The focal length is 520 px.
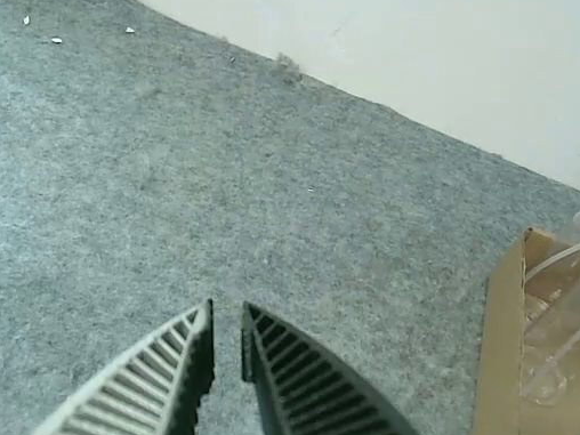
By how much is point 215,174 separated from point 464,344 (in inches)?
9.48

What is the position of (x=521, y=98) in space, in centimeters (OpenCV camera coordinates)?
(23.0, -11.8, 53.5)

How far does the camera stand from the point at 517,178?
0.544 metres

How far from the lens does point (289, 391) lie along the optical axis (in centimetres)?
10.1

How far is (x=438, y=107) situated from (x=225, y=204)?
276 mm

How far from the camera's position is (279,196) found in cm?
45.2

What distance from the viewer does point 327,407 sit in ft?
0.311

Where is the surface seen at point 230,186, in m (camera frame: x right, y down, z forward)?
(-0.051, -0.026, 0.442)

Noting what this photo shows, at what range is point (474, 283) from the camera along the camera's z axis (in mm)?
438

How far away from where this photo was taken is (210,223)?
0.412 metres

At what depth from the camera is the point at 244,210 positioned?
431 mm

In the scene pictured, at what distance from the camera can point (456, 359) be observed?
0.382m

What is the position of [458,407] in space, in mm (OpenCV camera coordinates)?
(114, 128, 356)

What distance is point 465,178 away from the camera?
531mm
